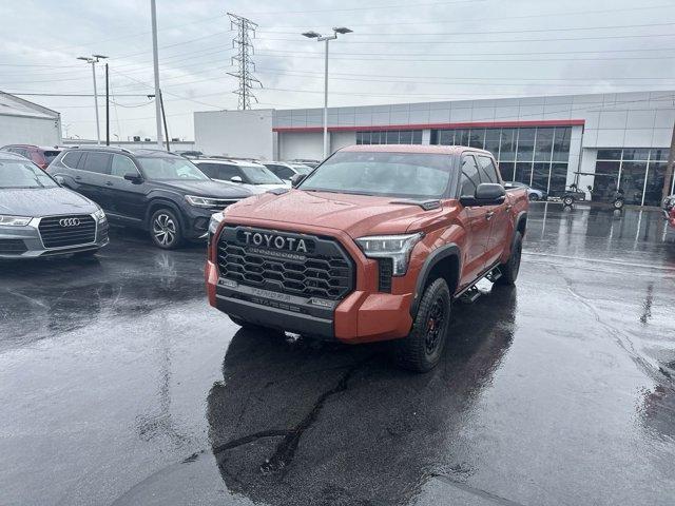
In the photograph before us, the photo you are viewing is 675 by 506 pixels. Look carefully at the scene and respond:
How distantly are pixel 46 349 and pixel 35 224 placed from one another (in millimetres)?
3186

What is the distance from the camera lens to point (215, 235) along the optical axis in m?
4.43

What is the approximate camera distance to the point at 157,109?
20578 millimetres

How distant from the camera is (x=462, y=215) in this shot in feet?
16.1

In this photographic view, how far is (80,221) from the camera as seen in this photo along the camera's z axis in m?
7.72

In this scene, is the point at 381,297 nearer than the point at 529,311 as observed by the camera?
Yes

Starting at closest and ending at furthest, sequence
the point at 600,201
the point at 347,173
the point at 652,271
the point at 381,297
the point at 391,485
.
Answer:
the point at 391,485
the point at 381,297
the point at 347,173
the point at 652,271
the point at 600,201

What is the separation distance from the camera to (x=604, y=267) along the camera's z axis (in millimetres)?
9930

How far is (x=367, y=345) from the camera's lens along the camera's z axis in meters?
4.98

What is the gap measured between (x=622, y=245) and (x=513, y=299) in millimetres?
8185

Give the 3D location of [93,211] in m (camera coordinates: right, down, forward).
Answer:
(-3.94, -0.67, 8.00)

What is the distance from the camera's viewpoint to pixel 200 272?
797 cm

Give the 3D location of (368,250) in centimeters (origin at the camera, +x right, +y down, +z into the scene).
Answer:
(24, -2, 380)

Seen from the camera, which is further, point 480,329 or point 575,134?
point 575,134

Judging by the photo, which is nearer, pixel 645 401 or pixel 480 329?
pixel 645 401

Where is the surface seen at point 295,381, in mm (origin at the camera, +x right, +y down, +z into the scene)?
(-350, 1078, 4172)

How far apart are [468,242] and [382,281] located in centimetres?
165

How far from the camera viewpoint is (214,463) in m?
3.04

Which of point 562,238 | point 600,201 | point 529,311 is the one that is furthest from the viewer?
point 600,201

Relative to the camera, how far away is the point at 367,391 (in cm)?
405

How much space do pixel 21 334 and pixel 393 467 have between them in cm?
406

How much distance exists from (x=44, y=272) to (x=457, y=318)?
6.06m

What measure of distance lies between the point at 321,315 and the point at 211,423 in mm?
1091
